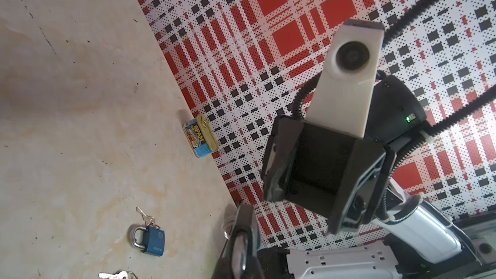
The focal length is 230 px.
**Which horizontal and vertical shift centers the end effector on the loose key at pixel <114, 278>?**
Left by 0.155 meters, then down by 0.199 meters.

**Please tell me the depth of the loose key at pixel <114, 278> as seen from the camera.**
0.302 meters.

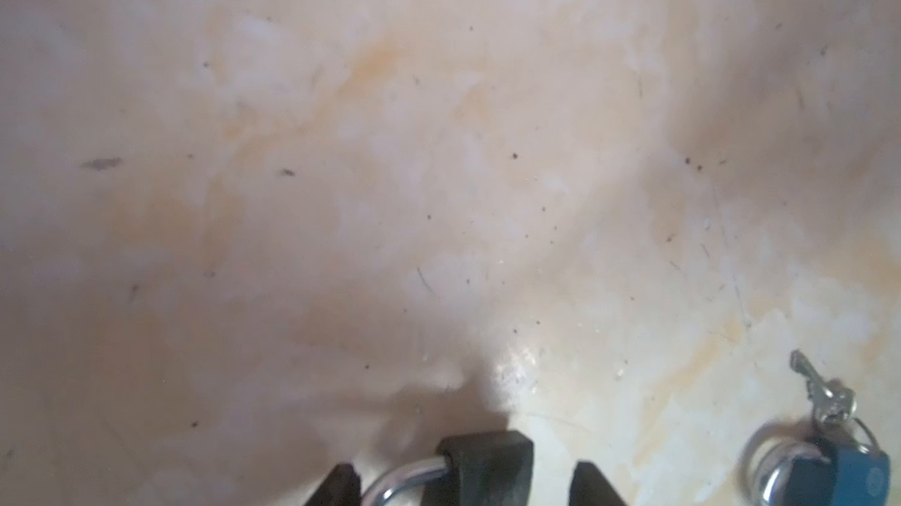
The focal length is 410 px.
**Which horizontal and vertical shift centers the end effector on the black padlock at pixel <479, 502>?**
Right by 0.004 meters, then down by 0.005 meters.

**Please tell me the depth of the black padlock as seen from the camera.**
0.098 meters.

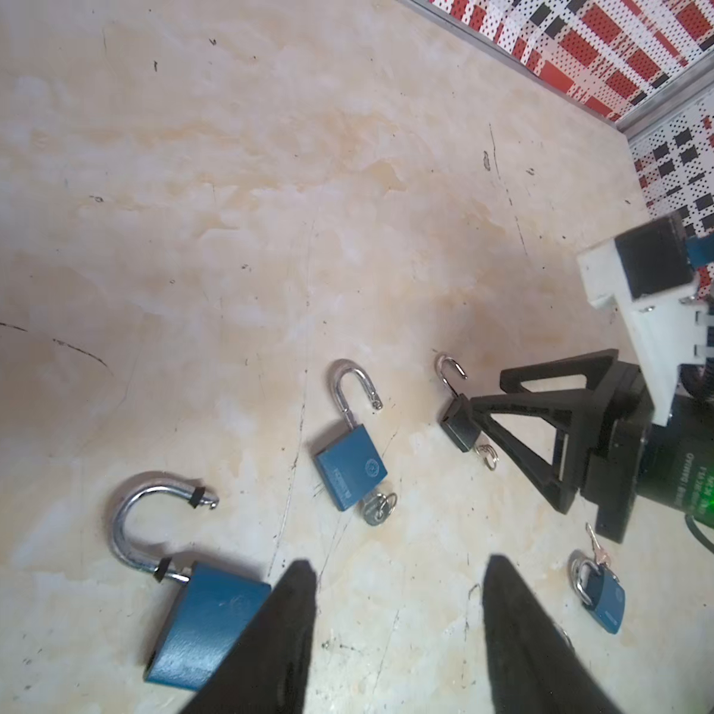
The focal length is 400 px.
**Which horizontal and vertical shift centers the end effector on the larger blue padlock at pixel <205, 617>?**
Left by 0.086 meters, then down by 0.092 meters.

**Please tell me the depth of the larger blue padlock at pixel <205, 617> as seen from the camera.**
0.180 meters.

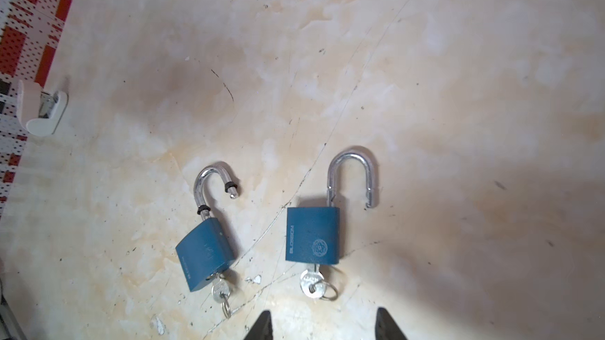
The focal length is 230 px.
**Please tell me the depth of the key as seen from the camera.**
0.183 meters.

